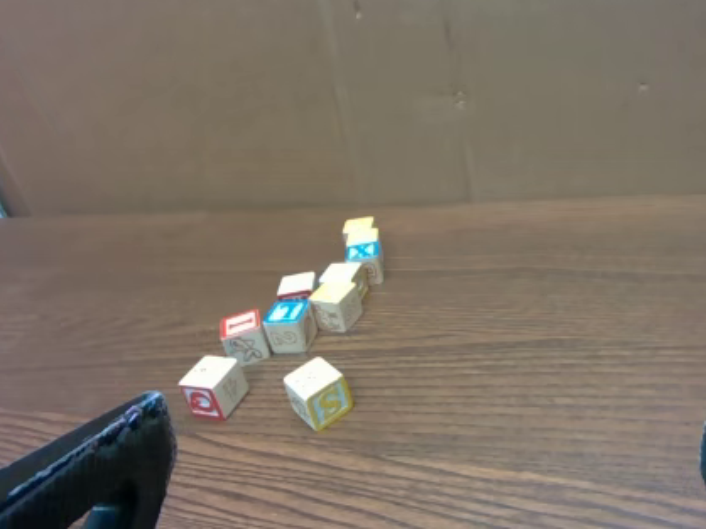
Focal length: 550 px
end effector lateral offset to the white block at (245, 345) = 148 mm to the left
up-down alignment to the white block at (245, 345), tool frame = 190 mm down
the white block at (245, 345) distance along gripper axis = 272 mm
